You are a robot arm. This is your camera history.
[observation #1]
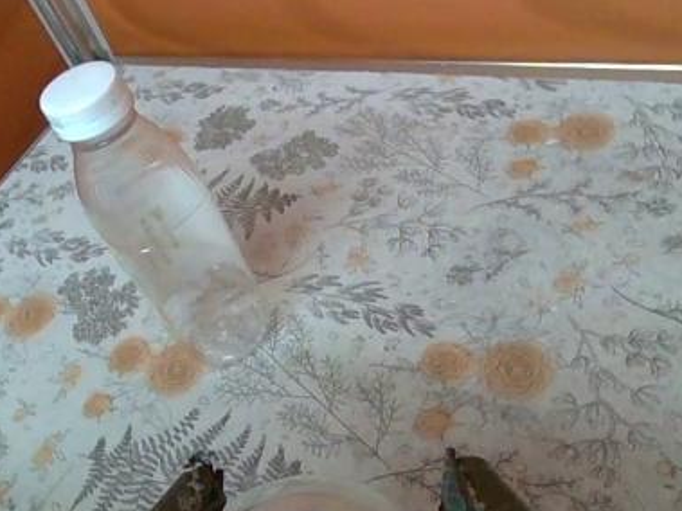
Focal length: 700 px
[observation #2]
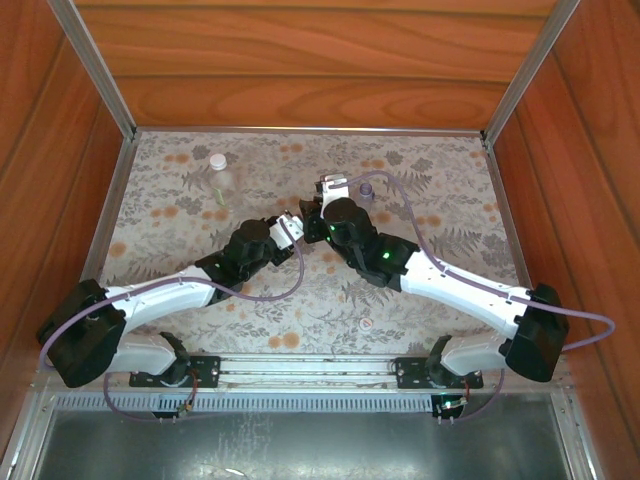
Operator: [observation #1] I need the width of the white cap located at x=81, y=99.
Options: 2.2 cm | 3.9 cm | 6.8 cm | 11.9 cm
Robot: 3.9 cm
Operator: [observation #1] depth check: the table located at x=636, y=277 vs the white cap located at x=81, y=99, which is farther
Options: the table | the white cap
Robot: the table
